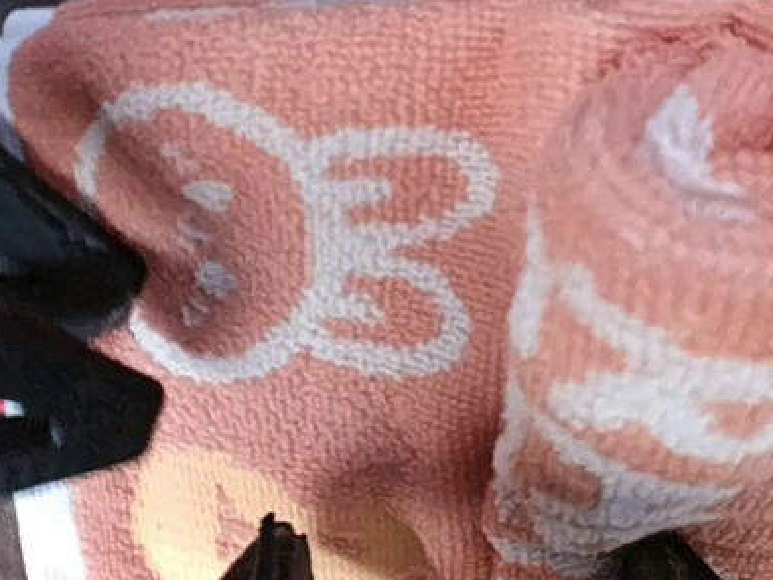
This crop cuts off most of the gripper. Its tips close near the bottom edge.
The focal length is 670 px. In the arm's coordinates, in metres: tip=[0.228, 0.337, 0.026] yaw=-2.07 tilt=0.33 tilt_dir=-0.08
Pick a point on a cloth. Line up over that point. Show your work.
Cloth: pixel (545, 279)
Going straight down, the gripper lands at: (466, 555)
Gap right in the image ≈ 0.012 m
Gap up in the image ≈ 0.050 m
Image right, in the arm's axes = (cos(yaw), sin(yaw)) = (cos(-2.07), sin(-2.07)) = (-0.479, -0.878)
Image up, in the arm's axes = (-sin(yaw), cos(yaw)) = (0.878, -0.479)
Move = gap right × image right + gap up × image up = 0.012 × (-0.479, -0.878) + 0.050 × (0.878, -0.479) = (0.038, -0.034) m
Goal = tip + move = (0.228, 0.337) + (0.038, -0.034) = (0.266, 0.303) m
Length of the move = √(0.038² + (-0.034)²) = 0.051 m
Lined up already (within 0.02 m)? 0.051 ≥ 0.02, so no
